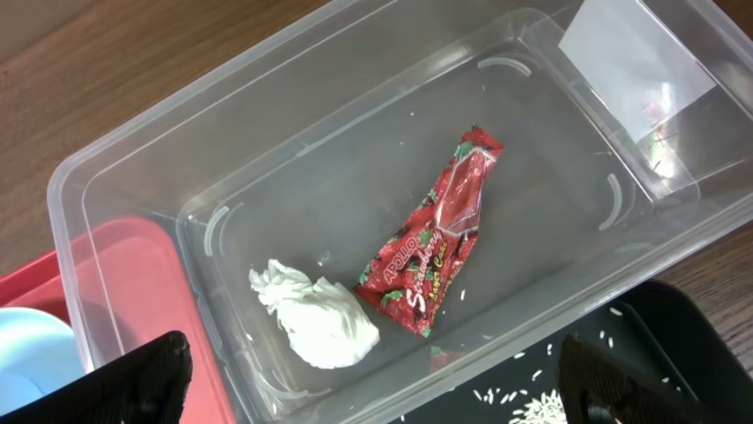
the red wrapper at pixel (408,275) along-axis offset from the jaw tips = 5.3 inches.
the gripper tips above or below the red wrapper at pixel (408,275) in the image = Below.
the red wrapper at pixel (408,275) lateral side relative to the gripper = Right.
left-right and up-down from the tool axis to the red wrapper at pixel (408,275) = Right by 0.9 inches, down by 2.7 inches.
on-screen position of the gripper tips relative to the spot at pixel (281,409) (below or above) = Above.
